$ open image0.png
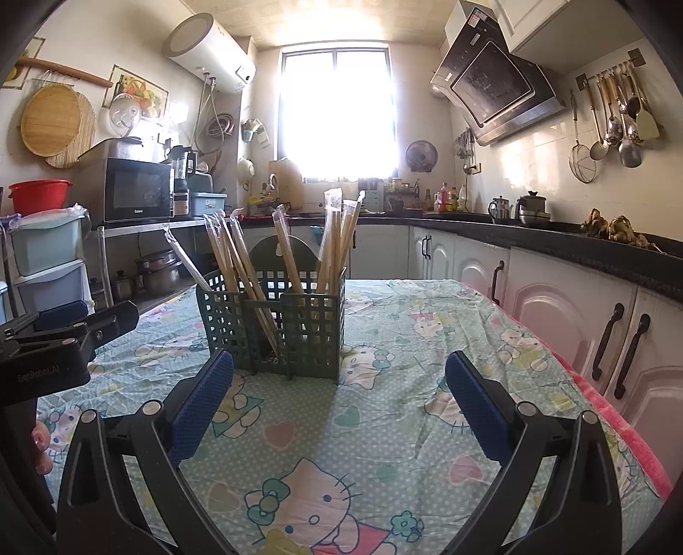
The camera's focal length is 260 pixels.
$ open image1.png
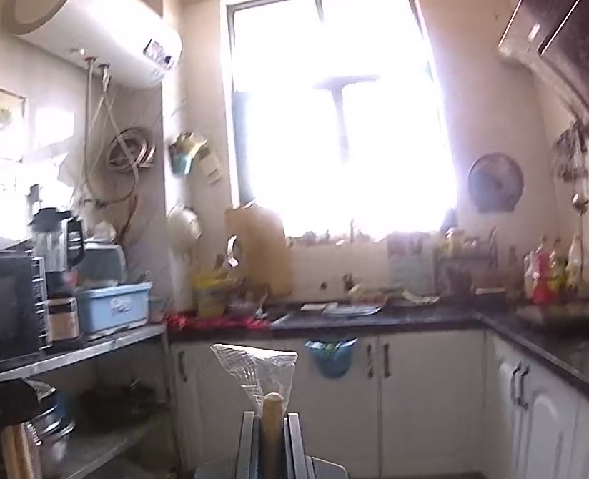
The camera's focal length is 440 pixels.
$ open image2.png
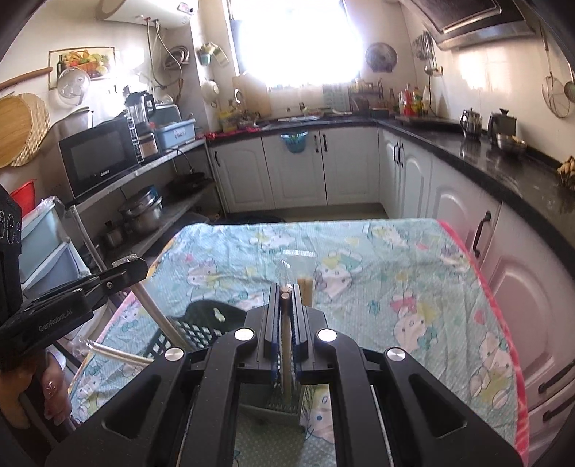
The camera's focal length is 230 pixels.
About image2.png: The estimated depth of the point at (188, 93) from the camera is 153.6 cm.
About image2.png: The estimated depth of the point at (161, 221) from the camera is 114.8 cm.
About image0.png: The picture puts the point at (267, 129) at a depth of 213.1 cm.
